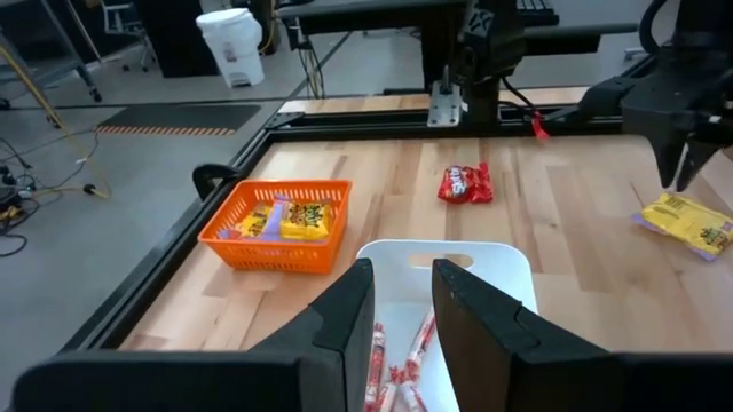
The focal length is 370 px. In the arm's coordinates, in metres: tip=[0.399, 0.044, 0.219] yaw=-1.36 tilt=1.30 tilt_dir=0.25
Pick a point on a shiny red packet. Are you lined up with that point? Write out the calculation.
Shiny red packet: at (466, 181)
Going straight down, the gripper lands: below the image
Gap right in the image ≈ 0.090 m
Gap up in the image ≈ 0.328 m
Image right, in the arm's axes = (cos(yaw), sin(yaw)) = (cos(-1.36), sin(-1.36)) = (0.209, -0.978)
Image up, in the arm's axes = (-sin(yaw), cos(yaw)) = (0.978, 0.209)
Move = gap right · image right + gap up · image up = 0.090 · (0.209, -0.978) + 0.328 · (0.978, 0.209) = (0.340, -0.019) m
Goal = tip + move = (0.399, 0.044) + (0.340, -0.019) = (0.739, 0.025) m
Length of the move = √(0.340² + (-0.019)²) = 0.341 m
Lined up (within 0.02 m)? 0.341 ≥ 0.02, so no
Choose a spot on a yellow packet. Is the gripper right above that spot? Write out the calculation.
Yellow packet: at (676, 216)
Going straight down, the gripper lands: below the image
Gap right in the image ≈ 0.291 m
Gap up in the image ≈ 0.234 m
Image right, in the arm's axes = (cos(yaw), sin(yaw)) = (cos(-1.36), sin(-1.36)) = (0.209, -0.978)
Image up, in the arm's axes = (-sin(yaw), cos(yaw)) = (0.978, 0.209)
Move = gap right · image right + gap up · image up = 0.291 · (0.209, -0.978) + 0.234 · (0.978, 0.209) = (0.290, -0.236) m
Goal = tip + move = (0.399, 0.044) + (0.290, -0.236) = (0.689, -0.192) m
Length of the move = √(0.290² + (-0.236)²) = 0.374 m
Lined up (within 0.02 m)? 0.374 ≥ 0.02, so no
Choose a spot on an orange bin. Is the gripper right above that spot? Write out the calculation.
Orange bin: at (253, 255)
Going straight down, the gripper lands: below the image
Gap right in the image ≈ -0.162 m
Gap up in the image ≈ 0.221 m
Image right, in the arm's axes = (cos(yaw), sin(yaw)) = (cos(-1.36), sin(-1.36)) = (0.209, -0.978)
Image up, in the arm's axes = (-sin(yaw), cos(yaw)) = (0.978, 0.209)
Move = gap right · image right + gap up · image up = -0.162 · (0.209, -0.978) + 0.221 · (0.978, 0.209) = (0.182, 0.205) m
Goal = tip + move = (0.399, 0.044) + (0.182, 0.205) = (0.581, 0.249) m
Length of the move = √(0.182² + 0.205²) = 0.274 m
Lined up (within 0.02 m)? 0.274 ≥ 0.02, so no
